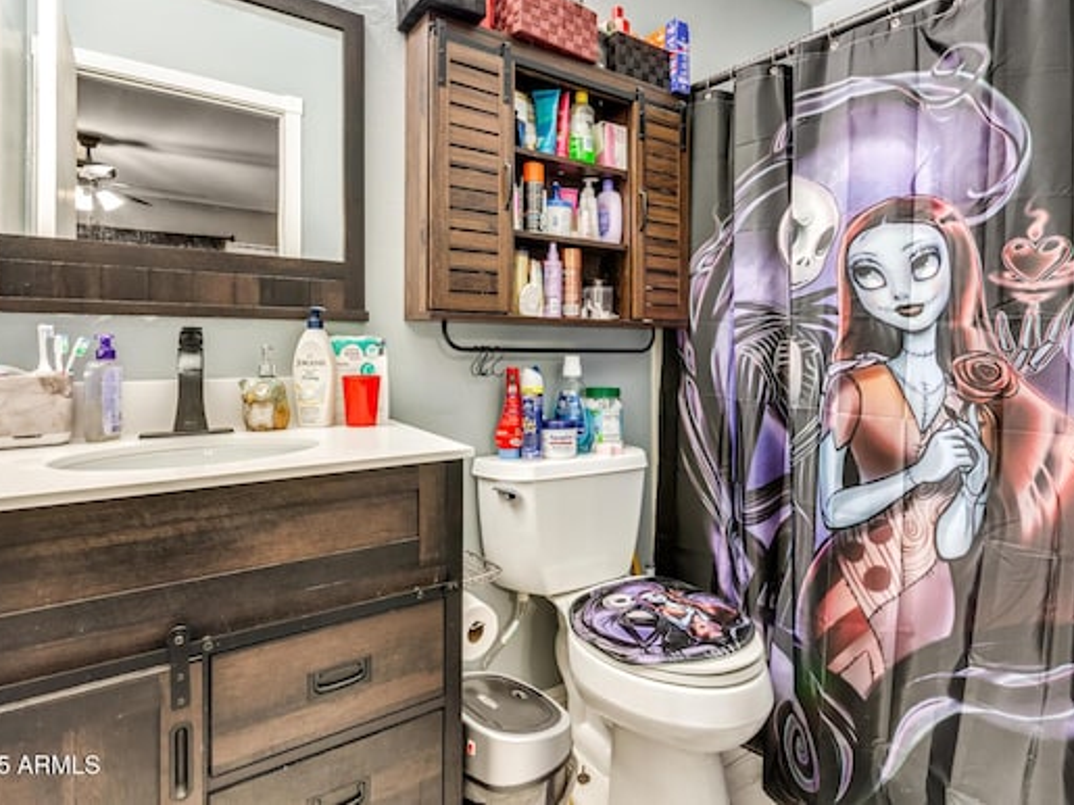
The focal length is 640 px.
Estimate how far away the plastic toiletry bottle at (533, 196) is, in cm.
162.4
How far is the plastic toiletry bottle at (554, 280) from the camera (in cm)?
168.2
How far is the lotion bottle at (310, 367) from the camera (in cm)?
135.4
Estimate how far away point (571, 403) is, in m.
1.719
